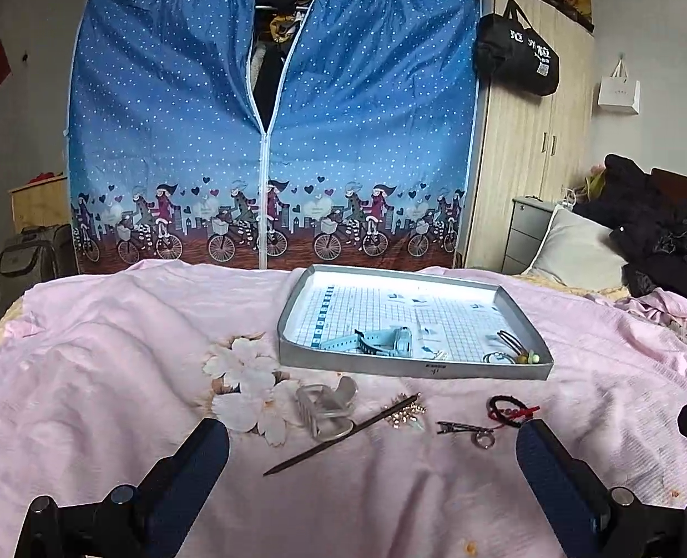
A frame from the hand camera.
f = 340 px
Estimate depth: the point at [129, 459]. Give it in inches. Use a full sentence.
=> Relative to the camera, the point at [129, 459] sits at a depth of 7.7 inches.
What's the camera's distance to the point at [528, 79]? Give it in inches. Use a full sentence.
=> The distance between the camera and the point at [528, 79] comes out to 40.4 inches.
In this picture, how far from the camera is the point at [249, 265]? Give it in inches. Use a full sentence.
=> The picture puts the point at [249, 265] at a depth of 45.8 inches.
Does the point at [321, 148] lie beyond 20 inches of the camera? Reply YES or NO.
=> YES
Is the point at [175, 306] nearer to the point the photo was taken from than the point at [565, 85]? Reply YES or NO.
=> YES
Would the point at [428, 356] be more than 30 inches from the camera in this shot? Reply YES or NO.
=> NO
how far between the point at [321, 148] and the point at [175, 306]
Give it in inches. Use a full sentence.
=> distance from the point at [321, 148] to the point at [175, 306] is roughly 30.7 inches
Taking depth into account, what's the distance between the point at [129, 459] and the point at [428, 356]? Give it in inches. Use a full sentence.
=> The segment joining the point at [129, 459] and the point at [428, 356] has a length of 14.0 inches.
